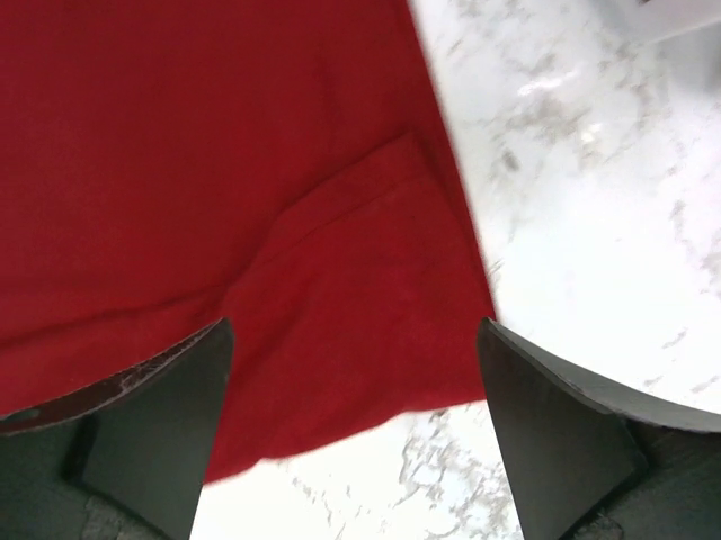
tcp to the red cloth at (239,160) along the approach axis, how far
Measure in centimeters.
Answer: 11.9 centimeters.
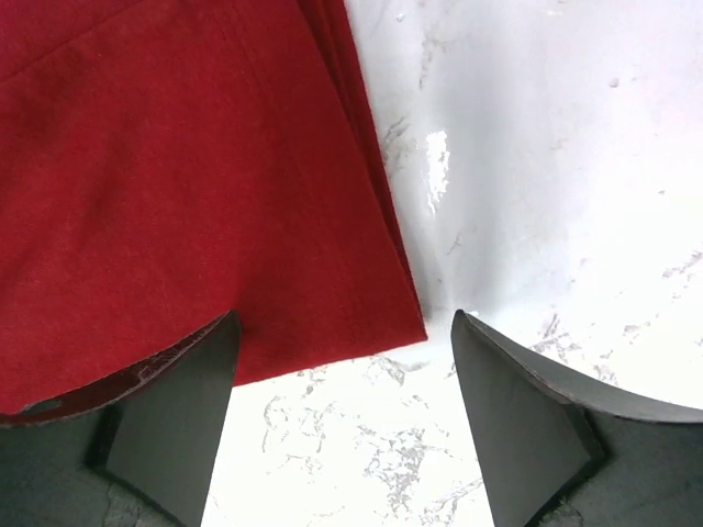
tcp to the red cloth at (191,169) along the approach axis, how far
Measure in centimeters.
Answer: 3.4 centimeters.
